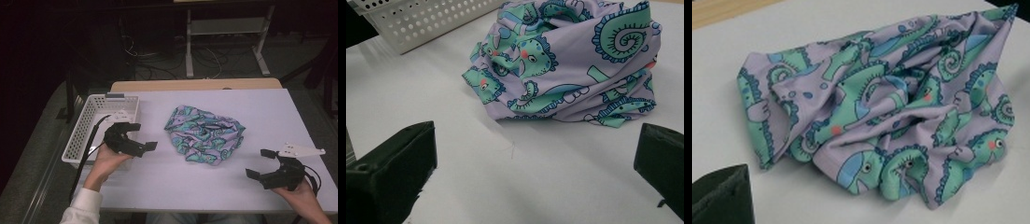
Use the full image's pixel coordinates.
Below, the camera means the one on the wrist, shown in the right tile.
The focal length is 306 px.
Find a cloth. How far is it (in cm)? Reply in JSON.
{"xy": [886, 121], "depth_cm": 25.0}
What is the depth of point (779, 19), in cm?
41.7
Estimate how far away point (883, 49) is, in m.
0.298
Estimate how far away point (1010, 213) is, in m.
0.284
